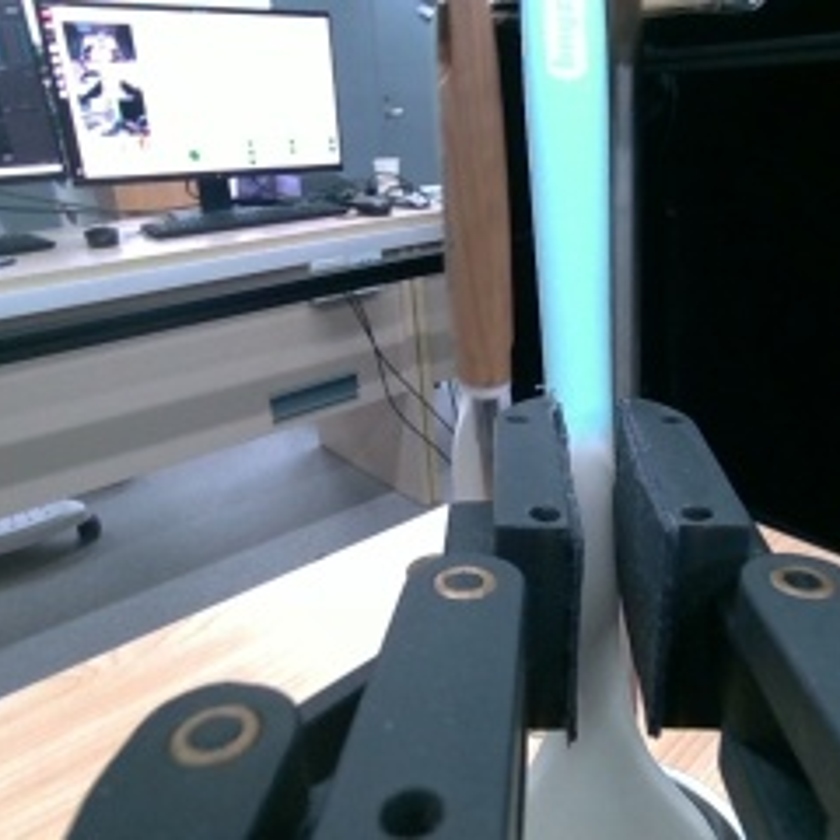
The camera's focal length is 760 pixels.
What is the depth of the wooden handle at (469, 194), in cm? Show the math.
Actual size ≈ 1.7 cm
Endpoints: (446, 195), (506, 193)
Apparent size = √((506 - 446)² + (195 - 193)²) = 60 px
Distance from the camera = focal length × actual size / apparent size = 760 × 1.7 / 60 = 21.5 cm
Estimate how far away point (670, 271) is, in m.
1.535
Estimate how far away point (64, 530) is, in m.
1.813
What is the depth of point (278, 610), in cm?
59.7
